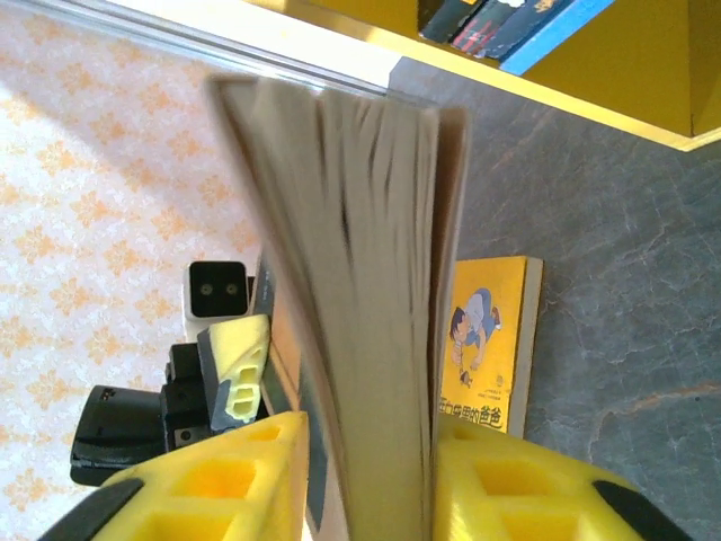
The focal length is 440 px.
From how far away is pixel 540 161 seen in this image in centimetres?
38.7

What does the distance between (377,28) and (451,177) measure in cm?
14.2

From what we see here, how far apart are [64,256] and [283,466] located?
2.538ft

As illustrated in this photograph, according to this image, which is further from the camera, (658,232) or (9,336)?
(9,336)

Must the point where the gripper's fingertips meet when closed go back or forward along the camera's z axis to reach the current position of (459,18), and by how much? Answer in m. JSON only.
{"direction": "forward", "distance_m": 0.087}

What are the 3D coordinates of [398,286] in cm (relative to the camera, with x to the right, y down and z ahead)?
(0.6, 0.3, 7.6)

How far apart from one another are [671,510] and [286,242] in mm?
282

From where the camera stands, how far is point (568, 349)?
0.325 metres

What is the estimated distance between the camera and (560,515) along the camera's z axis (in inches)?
2.27

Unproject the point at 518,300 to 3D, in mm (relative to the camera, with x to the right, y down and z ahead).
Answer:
(125, 27, 357)

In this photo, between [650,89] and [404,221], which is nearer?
[404,221]

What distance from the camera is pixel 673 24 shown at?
256mm

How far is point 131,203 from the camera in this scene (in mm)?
730

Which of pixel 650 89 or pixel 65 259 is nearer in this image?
pixel 650 89

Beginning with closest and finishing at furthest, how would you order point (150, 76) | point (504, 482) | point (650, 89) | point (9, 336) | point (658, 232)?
1. point (504, 482)
2. point (650, 89)
3. point (658, 232)
4. point (9, 336)
5. point (150, 76)

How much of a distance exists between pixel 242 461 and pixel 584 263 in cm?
31.3

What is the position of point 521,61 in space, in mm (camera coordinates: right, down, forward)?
(71, -94, 200)

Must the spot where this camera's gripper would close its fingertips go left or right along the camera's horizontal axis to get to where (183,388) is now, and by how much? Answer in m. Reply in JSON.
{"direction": "left", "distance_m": 0.115}

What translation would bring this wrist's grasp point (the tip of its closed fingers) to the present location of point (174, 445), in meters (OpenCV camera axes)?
(-0.115, 0.072, 0.169)

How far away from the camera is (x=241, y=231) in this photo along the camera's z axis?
30.99 inches

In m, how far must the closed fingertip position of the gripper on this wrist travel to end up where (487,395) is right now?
0.317

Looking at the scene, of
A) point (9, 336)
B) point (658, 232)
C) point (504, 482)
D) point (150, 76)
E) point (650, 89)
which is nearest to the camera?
point (504, 482)

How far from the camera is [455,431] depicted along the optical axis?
0.080 metres

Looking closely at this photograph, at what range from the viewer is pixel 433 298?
0.255 feet

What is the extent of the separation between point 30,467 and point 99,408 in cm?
48.4

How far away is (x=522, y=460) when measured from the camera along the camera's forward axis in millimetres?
70

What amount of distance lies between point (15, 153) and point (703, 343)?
88.4 centimetres
